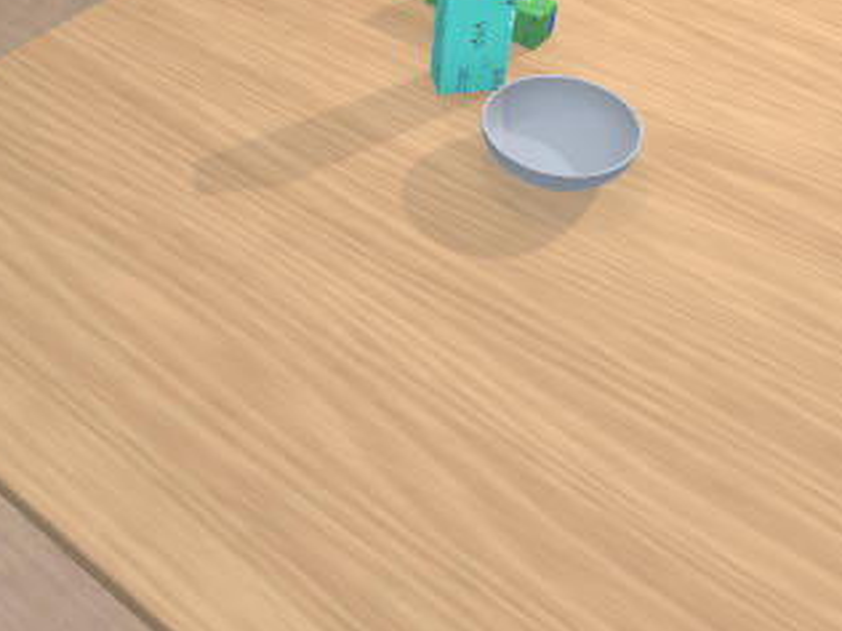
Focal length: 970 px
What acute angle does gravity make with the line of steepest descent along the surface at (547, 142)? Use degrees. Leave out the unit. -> 90
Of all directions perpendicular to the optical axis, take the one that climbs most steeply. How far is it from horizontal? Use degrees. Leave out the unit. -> 39
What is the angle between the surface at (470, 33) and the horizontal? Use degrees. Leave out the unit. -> 90
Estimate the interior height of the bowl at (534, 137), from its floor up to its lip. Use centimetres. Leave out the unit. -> 2.9
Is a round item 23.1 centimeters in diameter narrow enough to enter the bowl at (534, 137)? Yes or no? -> No
